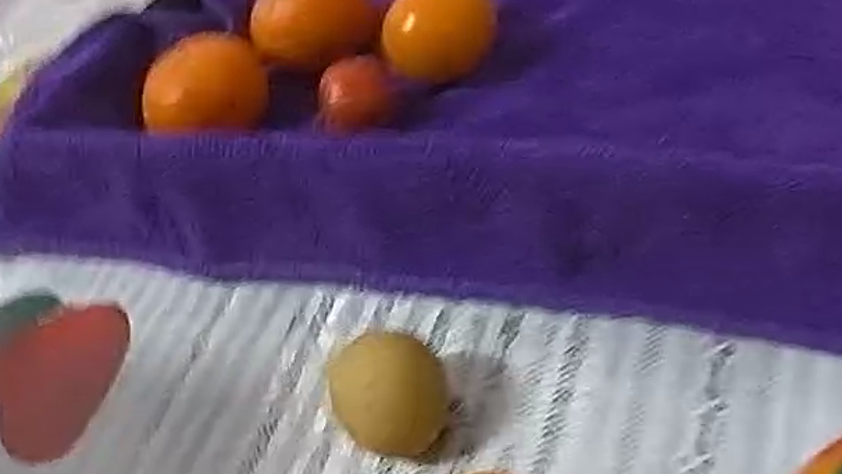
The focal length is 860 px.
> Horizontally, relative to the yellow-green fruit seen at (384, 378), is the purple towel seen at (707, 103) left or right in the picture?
right
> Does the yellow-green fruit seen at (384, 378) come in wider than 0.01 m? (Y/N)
Y
